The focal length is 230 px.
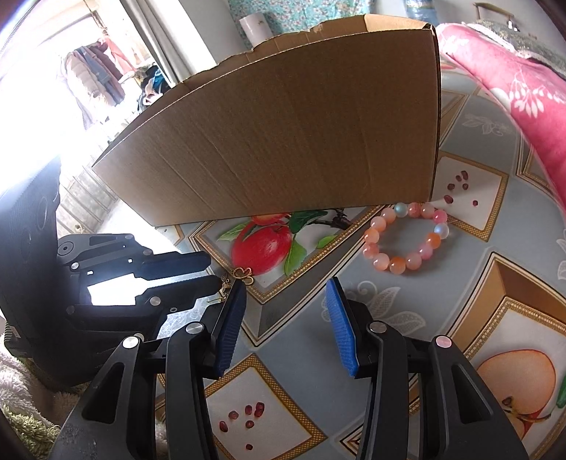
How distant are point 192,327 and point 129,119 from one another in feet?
9.39

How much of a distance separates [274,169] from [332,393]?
0.13 m

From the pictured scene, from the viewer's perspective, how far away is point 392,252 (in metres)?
0.12

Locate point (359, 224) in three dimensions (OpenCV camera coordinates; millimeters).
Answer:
(51, -3, 143)

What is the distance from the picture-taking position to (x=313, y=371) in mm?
101

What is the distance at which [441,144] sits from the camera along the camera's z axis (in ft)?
0.49

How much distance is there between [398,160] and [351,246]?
60 millimetres

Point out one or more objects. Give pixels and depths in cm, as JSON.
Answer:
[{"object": "earring", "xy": [242, 273], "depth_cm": 15.8}]

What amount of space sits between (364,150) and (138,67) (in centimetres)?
273.5

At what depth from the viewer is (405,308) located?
0.10 meters

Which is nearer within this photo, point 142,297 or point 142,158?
point 142,297

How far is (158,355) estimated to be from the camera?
65 mm

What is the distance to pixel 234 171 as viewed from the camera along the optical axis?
0.469 feet

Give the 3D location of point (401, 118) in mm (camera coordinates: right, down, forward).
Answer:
(56, -53, 87)

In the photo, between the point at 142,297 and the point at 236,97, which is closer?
the point at 236,97

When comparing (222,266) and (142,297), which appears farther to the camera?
(222,266)

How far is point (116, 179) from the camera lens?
0.568 feet

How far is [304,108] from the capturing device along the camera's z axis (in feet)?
0.31
